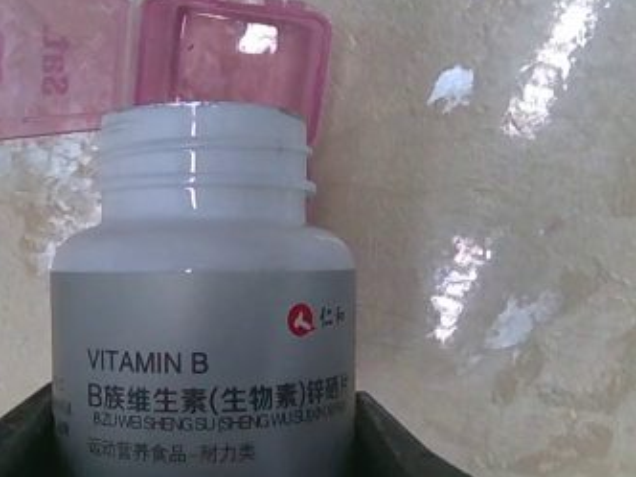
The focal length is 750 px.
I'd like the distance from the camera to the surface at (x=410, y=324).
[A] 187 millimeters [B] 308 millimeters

[A] 187 millimeters

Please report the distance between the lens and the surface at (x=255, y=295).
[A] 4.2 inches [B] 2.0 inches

[A] 4.2 inches

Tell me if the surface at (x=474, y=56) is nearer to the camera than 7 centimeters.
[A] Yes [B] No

[B] No

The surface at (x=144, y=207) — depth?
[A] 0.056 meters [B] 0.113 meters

[B] 0.113 meters

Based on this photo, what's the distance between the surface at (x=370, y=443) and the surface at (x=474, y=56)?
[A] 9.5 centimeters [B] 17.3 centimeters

[A] 9.5 centimeters

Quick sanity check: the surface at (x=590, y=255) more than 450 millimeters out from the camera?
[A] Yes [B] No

[B] No

